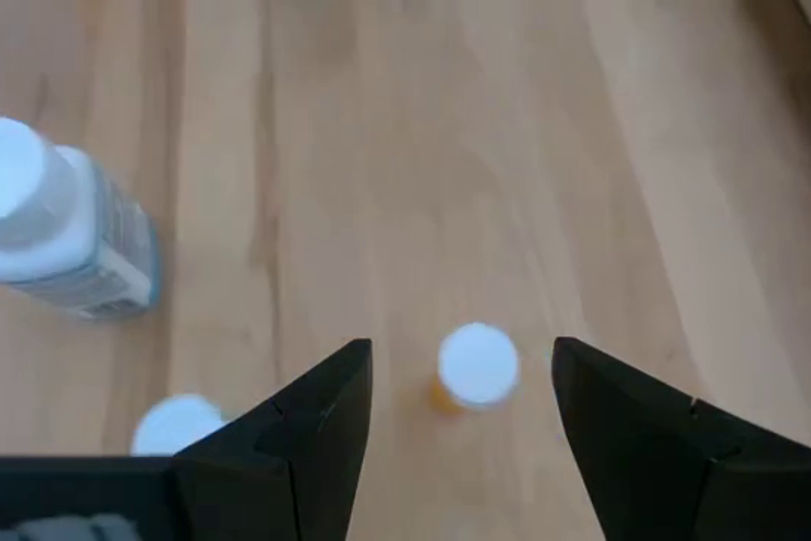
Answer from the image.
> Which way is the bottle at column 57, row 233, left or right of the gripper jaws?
left
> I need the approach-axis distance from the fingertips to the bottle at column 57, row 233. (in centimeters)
5.5
